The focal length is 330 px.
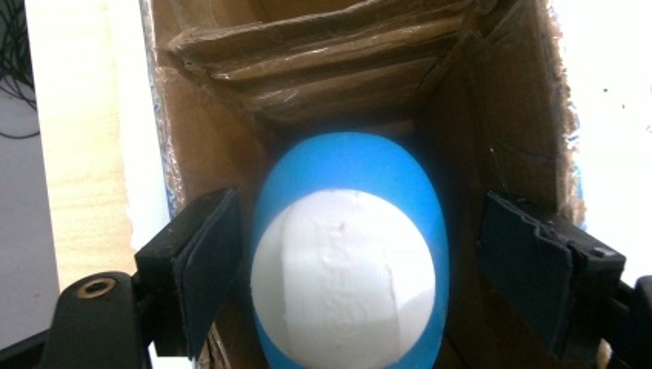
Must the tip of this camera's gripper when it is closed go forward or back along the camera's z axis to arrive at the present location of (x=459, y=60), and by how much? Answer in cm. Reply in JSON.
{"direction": "forward", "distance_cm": 2.0}

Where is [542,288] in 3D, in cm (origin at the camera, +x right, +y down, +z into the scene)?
(4.4, 2.1, 6.8)

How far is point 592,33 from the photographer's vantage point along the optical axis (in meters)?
0.244

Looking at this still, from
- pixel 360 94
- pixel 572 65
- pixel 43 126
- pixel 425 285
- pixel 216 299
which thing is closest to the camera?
pixel 425 285

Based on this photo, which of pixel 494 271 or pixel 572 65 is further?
pixel 572 65

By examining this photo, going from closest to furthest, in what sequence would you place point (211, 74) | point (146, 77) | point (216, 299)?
point (216, 299), point (211, 74), point (146, 77)

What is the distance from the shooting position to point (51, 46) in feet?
0.979

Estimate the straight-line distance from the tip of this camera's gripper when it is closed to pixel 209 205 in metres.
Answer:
0.049

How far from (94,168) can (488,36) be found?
1.026 feet

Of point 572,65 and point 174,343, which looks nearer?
point 174,343

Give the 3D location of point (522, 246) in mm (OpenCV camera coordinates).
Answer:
(43, 14, 73)

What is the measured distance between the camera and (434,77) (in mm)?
154

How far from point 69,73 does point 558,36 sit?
36.2 cm

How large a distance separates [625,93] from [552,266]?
10.22 inches

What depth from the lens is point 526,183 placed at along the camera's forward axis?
8.5 centimetres

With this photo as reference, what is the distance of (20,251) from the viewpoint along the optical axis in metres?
1.009

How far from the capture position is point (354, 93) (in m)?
0.162

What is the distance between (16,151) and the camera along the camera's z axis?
3.371ft

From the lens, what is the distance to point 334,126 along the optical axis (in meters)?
0.217

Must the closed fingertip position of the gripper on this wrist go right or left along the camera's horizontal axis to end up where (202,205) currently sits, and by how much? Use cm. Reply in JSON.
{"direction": "left", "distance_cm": 4.1}

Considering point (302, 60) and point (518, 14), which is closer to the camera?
point (518, 14)

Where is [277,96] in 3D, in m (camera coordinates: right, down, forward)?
(-0.022, -0.040, 0.151)

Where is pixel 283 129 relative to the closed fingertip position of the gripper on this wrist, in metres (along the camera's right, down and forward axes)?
(-0.034, -0.039, 0.079)

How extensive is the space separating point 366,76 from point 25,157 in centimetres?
129.3

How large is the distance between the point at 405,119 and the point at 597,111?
0.475 ft

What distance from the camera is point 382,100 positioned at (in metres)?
0.182

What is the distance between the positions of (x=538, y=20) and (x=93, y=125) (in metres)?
0.330
